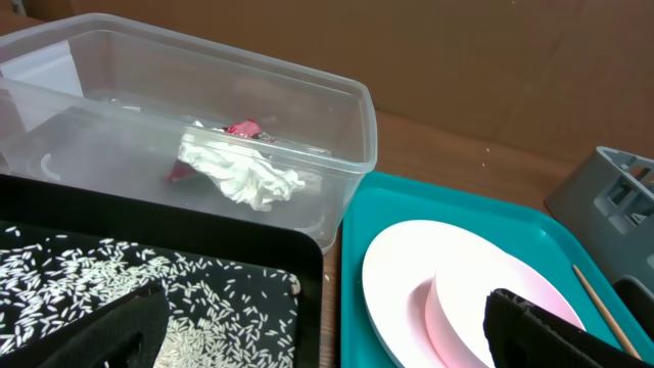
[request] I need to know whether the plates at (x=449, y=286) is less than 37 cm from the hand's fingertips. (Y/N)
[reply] Y
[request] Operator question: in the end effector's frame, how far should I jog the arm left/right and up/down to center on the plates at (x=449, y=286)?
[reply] right by 9.2 cm, down by 10.7 cm
